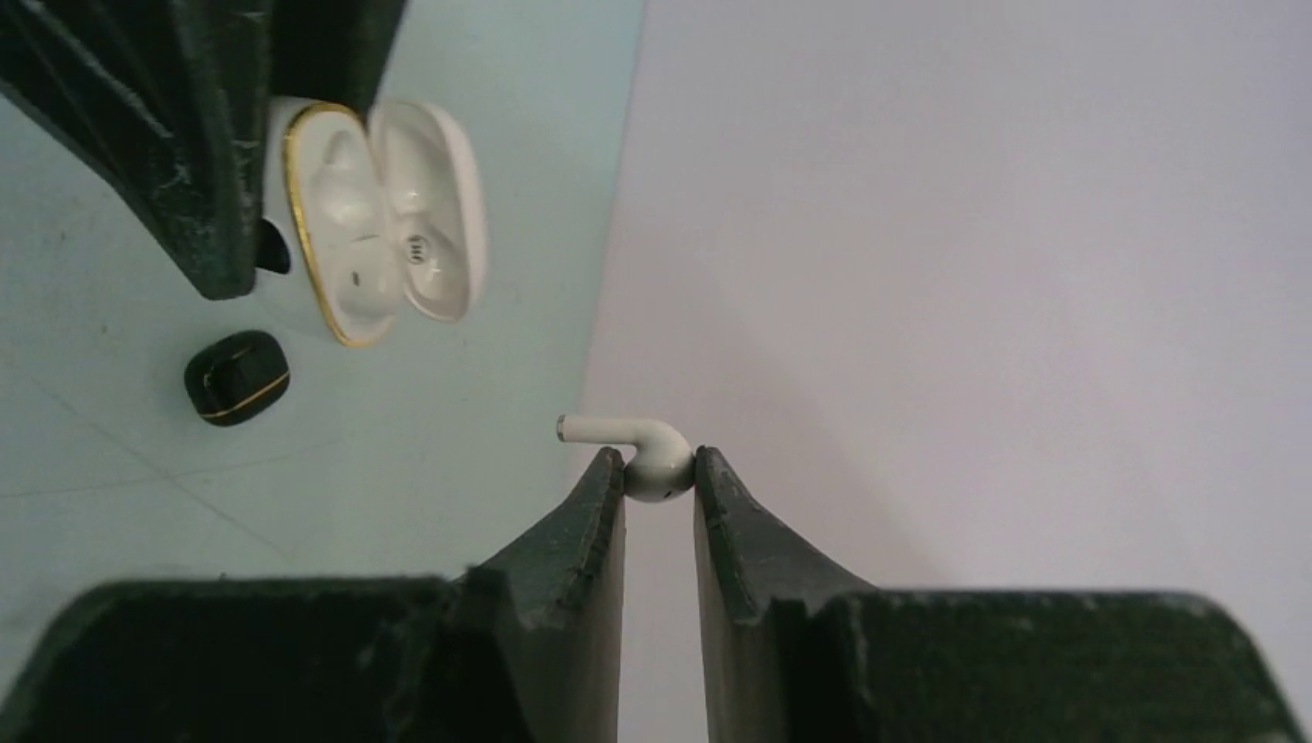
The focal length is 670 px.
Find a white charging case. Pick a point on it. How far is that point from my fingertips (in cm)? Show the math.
Where the fingertips would meet: at (658, 452), depth ~ 14.9 cm
White charging case: at (375, 217), depth ~ 14.2 cm
Ahead = object depth - fingertip depth = 14.2 - 14.9 = -0.7 cm
Right of the fingertips ~ -6.0 cm
Down from the fingertips ~ -5.1 cm
Straight-line distance = sqrt(ahead**2 + right**2 + down**2) = sqrt((-0.7)**2 + (-6.0)**2 + (-5.1)**2) = 7.9 cm
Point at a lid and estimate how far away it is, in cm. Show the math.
Pixel: (416, 135)
Edge pixels: (412, 101), (458, 319)
Span in pixels = sqrt((458 - 412)**2 + (319 - 101)**2) = 223 px
True span ~ 4.9 cm
Distance = focal length * true span / span in pixels = 670 * 4.9 / 223 = 14.7 cm
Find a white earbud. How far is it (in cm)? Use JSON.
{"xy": [658, 471], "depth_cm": 13.7}
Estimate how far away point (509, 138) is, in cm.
59.3
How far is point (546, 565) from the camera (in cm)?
7.9
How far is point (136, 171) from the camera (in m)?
0.127
